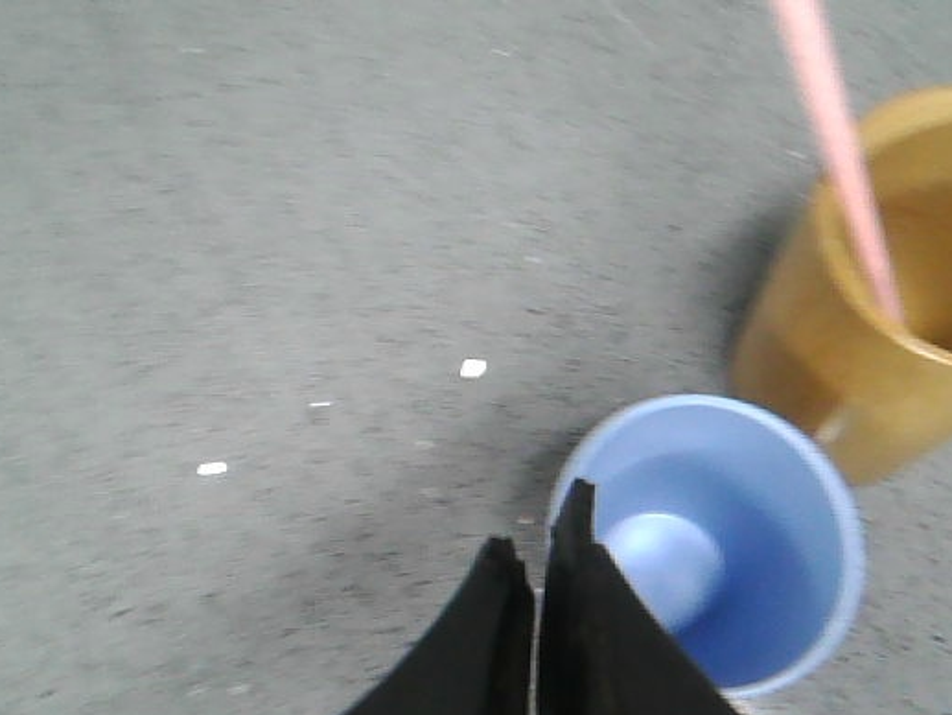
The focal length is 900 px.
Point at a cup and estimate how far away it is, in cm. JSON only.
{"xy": [728, 524], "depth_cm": 29.8}
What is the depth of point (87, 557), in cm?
33.5
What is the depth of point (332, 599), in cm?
33.1
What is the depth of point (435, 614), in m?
0.329
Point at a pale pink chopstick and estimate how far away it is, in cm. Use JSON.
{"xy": [875, 257], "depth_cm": 23.5}
